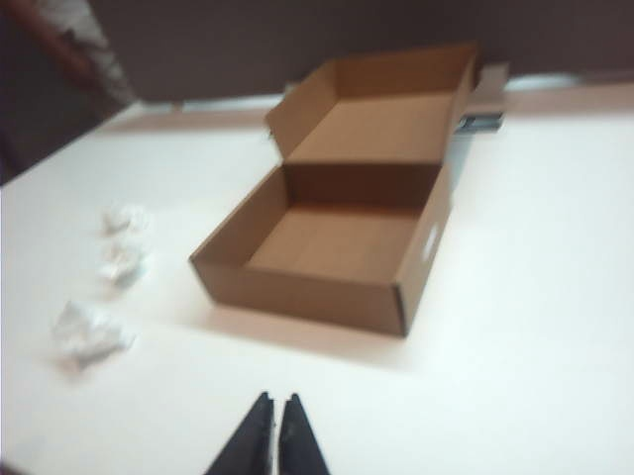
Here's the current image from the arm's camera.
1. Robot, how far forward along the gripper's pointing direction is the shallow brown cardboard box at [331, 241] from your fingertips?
352 mm
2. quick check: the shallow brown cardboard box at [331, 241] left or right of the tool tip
right
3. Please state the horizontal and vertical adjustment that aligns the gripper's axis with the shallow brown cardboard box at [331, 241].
right: 11 mm and down: 180 mm
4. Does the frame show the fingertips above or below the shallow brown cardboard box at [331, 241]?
below
